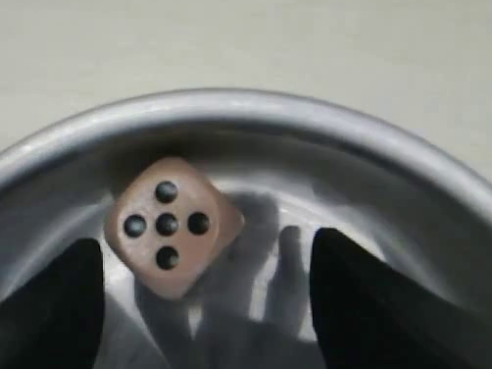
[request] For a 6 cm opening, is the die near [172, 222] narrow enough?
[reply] Yep.
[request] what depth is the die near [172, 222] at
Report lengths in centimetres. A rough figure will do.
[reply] 12 cm.
